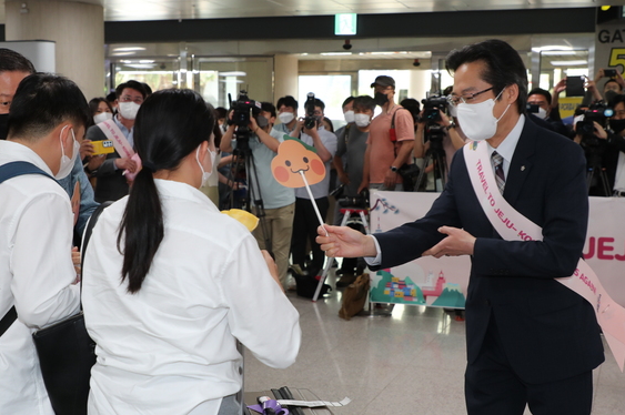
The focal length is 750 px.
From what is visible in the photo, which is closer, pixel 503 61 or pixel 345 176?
pixel 503 61

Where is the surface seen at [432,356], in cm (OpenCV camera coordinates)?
(79, 98, 491)

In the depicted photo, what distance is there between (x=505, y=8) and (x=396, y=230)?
9.43m

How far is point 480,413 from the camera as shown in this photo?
7.12ft

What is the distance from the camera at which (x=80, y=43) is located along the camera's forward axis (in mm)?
10022

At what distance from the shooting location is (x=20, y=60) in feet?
8.29

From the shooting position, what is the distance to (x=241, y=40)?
13.5 m

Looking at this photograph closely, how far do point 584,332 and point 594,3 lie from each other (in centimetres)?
934

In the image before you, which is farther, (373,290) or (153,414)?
(373,290)

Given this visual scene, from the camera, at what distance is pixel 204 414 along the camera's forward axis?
1496 millimetres

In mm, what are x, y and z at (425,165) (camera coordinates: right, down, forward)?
(1001, -368, 6631)

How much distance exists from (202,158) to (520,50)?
11.4m

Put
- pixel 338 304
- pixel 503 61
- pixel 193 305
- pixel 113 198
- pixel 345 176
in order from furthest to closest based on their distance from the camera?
1. pixel 345 176
2. pixel 338 304
3. pixel 113 198
4. pixel 503 61
5. pixel 193 305

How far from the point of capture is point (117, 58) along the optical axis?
1419 centimetres

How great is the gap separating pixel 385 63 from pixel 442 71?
1.20 meters

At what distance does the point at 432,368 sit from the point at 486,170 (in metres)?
2.75

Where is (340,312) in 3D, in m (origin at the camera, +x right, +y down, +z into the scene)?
(0.22, 0.84, 5.93)

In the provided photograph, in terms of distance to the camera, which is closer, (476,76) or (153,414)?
(153,414)

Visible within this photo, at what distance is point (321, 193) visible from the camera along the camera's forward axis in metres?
7.36

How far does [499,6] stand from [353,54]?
341cm

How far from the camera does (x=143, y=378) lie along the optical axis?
4.88 feet

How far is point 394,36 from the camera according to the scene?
498 inches

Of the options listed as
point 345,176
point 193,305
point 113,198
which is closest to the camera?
point 193,305
